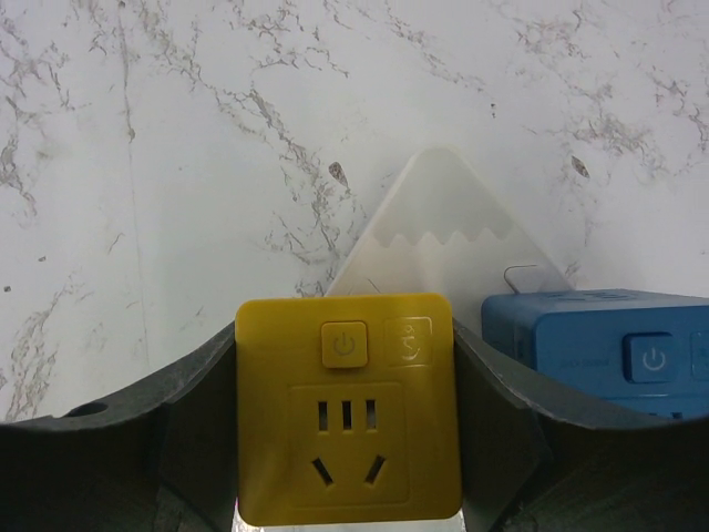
camera depth of the spot at (x=689, y=210) (cm)	21.9
the spot at (x=443, y=454) depth value (cm)	11.4
farther target (the spot at (x=186, y=71), the yellow socket block at (x=346, y=405))	spot at (x=186, y=71)
the spot at (x=40, y=386) camera depth (cm)	21.3
distance camera to the spot at (x=373, y=396) (cm)	11.9
est. distance the spot at (x=548, y=392) to the yellow socket block at (x=346, y=405) (cm)	5.6
deeper of the spot at (x=296, y=29) and the spot at (x=548, y=392)	spot at (x=296, y=29)
